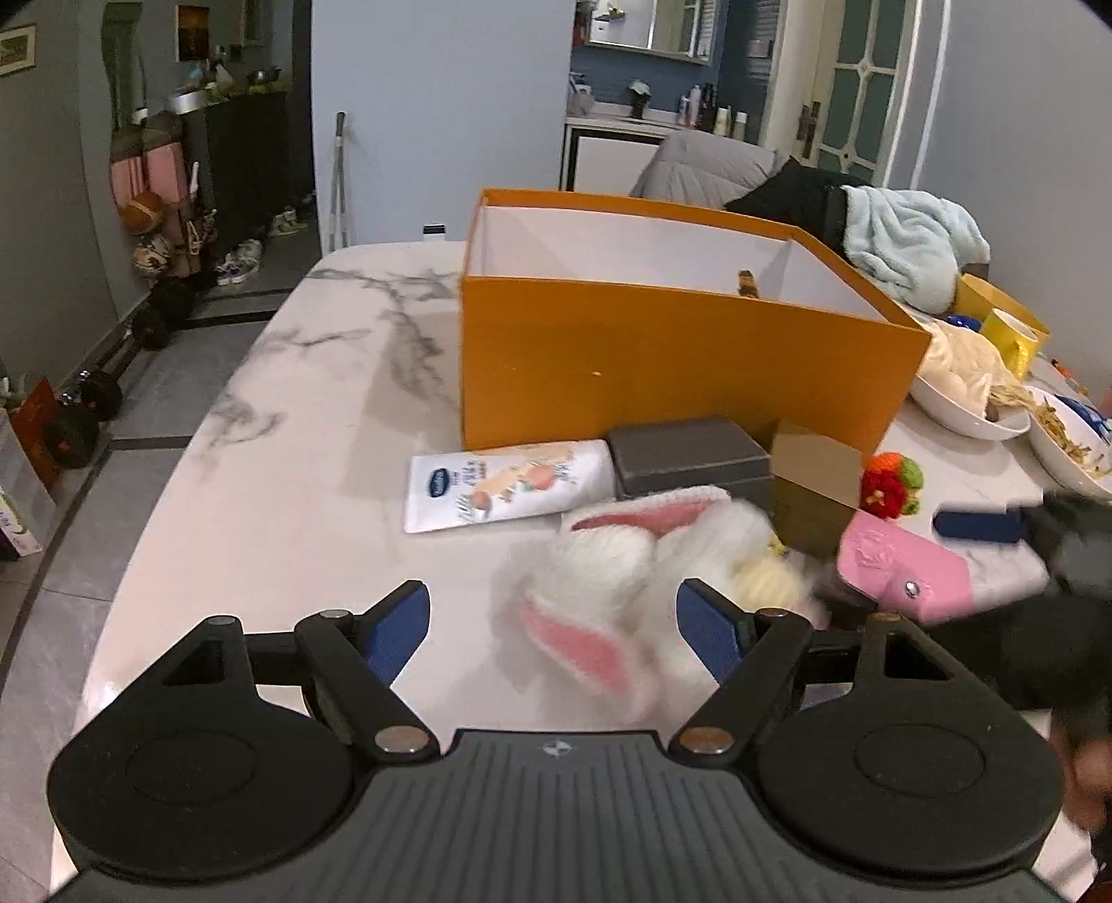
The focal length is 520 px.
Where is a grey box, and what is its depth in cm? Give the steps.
Location: (687, 458)
Edge pixels: (609, 451), (771, 471)
Span in the image = √((771 - 609)² + (471 - 451)²) = 163 px
True span ≈ 8.1 cm
Distance = focal length · true span / span in the image = 520 · 8.1 / 163 = 25.8 cm
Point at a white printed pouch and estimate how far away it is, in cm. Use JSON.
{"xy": [507, 482], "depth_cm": 26.9}
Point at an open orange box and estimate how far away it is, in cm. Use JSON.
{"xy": [682, 362], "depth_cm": 26.5}
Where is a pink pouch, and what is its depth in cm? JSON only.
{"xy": [903, 569], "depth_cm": 24.1}
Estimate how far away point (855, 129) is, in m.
1.262
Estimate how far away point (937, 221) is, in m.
0.631
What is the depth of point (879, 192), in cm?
68.2
